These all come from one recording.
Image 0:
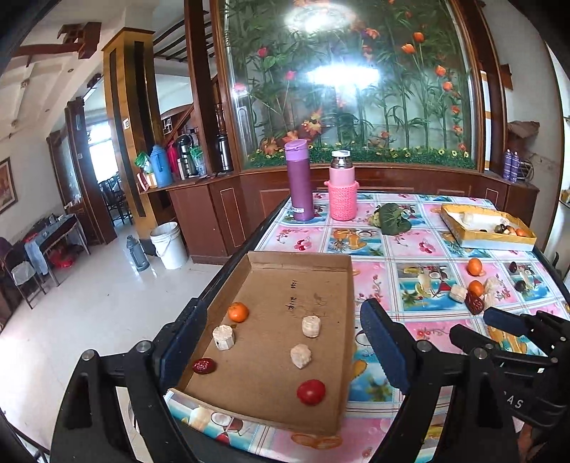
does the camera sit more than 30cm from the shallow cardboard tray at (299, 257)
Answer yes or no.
Yes.
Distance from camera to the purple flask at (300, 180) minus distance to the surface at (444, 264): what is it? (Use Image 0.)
20.9cm.
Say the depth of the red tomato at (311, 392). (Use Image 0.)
19.0cm.
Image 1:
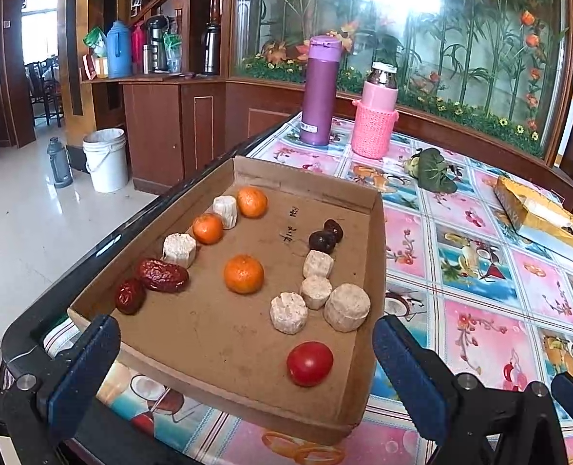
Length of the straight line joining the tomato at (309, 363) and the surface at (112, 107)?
222.2cm.
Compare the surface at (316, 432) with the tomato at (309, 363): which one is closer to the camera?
The surface at (316, 432).
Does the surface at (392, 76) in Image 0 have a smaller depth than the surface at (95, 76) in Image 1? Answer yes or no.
Yes.
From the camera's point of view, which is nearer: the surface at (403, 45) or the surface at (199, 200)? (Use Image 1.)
The surface at (199, 200).
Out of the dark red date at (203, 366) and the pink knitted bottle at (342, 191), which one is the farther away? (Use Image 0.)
The pink knitted bottle.
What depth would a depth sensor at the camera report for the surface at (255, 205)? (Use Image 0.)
163.1cm.
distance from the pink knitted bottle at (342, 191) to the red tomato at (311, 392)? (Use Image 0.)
46.8cm.
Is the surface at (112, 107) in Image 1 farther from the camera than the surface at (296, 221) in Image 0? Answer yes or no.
Yes.
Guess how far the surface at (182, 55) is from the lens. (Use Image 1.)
136.5cm.
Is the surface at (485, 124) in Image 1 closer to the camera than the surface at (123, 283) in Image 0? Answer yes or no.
Yes.
